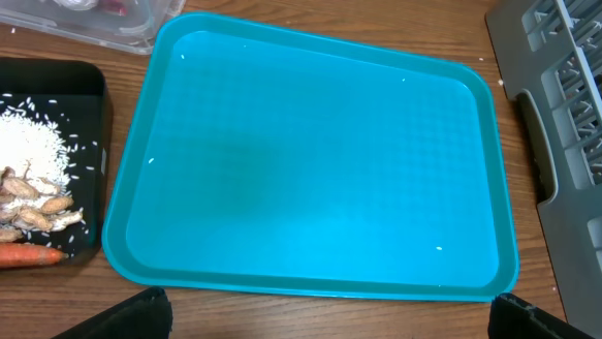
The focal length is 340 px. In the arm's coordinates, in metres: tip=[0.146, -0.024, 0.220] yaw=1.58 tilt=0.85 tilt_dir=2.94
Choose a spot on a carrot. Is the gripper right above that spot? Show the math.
Carrot: at (19, 254)
Where the gripper would land: (270, 311)
Offset right in the picture ~ -0.194 m
Offset up in the picture ~ 0.038 m
Picture right, in the arm's axes = (cos(yaw), sin(yaw)) = (cos(1.58), sin(1.58)) = (-0.009, 1.000)
Picture up, in the arm's axes = (-sin(yaw), cos(yaw)) = (-1.000, -0.009)
Move = offset right * picture right + offset up * picture up = -0.194 * (-0.009, 1.000) + 0.038 * (-1.000, -0.009) = (-0.036, -0.194) m
New position = tip + move = (0.146, -0.024) + (-0.036, -0.194) = (0.110, -0.218) m
Distance to move = sqrt((-0.036)**2 + (-0.194)**2) = 0.197 m
Lined up (within 0.02 m)? 0.197 >= 0.02, so no
